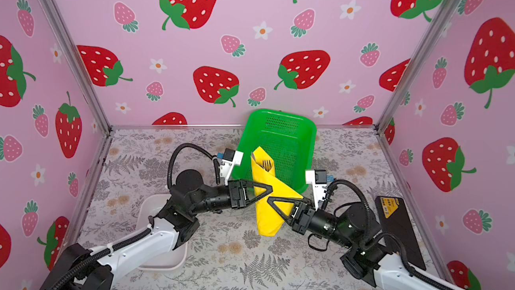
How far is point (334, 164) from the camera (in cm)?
111.7
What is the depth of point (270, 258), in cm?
88.7
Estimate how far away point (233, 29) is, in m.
0.959
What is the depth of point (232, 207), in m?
0.636
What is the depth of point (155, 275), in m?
0.854
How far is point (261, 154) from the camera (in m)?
0.713
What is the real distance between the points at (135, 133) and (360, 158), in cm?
92.6
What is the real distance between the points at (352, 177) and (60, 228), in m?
1.037
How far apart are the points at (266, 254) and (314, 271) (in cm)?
14.8
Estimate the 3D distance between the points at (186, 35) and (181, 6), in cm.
9.4
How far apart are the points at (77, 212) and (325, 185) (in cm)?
86.7
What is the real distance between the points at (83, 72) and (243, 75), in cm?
58.5
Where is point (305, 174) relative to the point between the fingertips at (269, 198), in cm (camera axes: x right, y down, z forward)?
7.8, -5.9, -2.9
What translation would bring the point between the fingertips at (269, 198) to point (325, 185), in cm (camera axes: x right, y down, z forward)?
12.5, -3.3, -2.9
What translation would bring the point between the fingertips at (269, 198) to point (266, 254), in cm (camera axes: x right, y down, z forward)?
2.0, 20.4, 20.4
